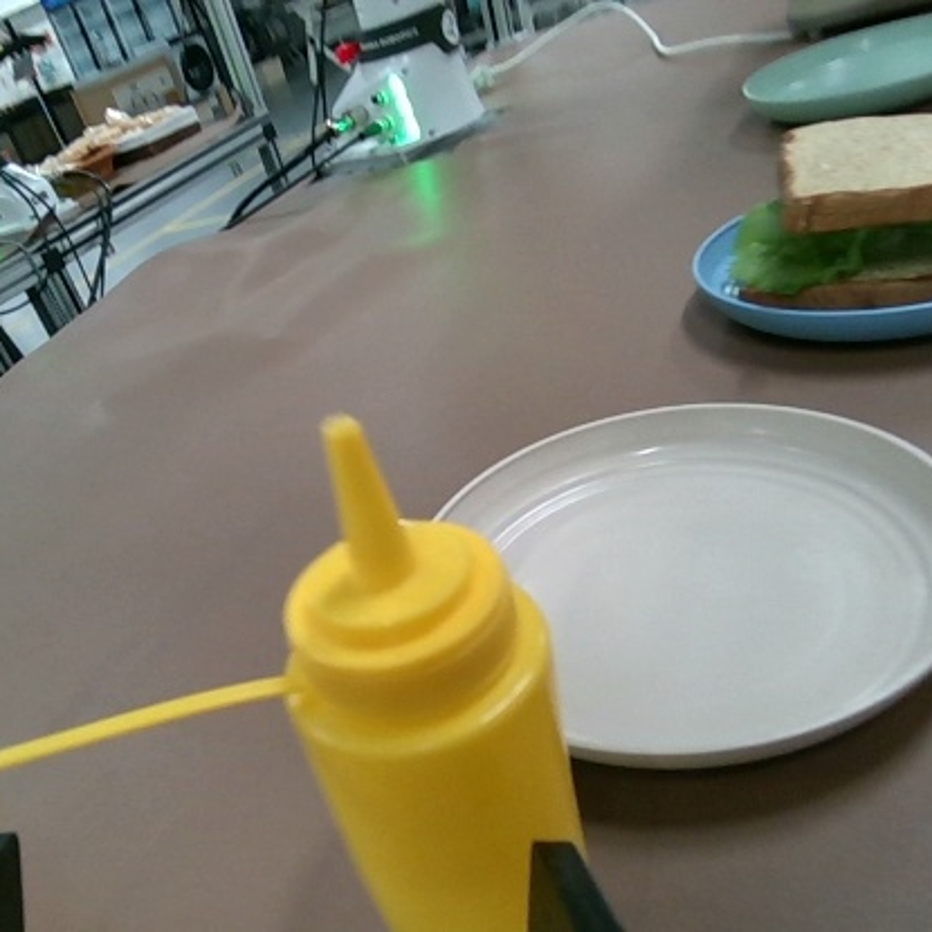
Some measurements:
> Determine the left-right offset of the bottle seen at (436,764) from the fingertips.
Should be 1.0 inches right.
